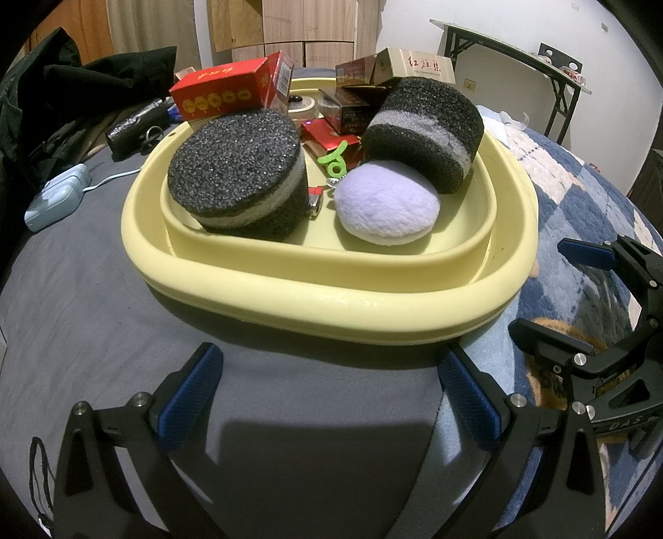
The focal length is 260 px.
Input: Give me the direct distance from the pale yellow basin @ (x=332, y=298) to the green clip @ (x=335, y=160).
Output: Around 110 mm, point to point.
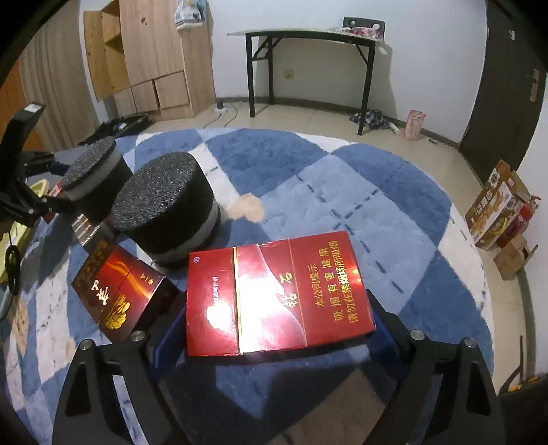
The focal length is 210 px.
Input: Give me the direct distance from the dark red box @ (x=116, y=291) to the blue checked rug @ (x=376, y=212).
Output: Around 199 mm, point to point.
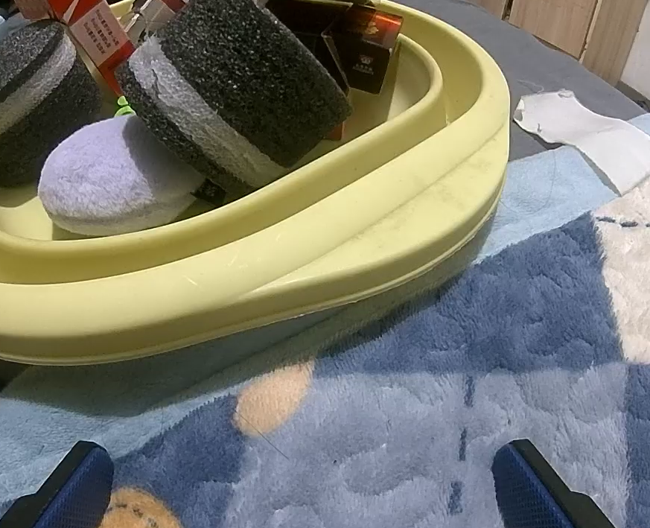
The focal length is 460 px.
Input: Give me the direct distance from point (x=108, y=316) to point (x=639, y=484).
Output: Around 141 mm, point to point.
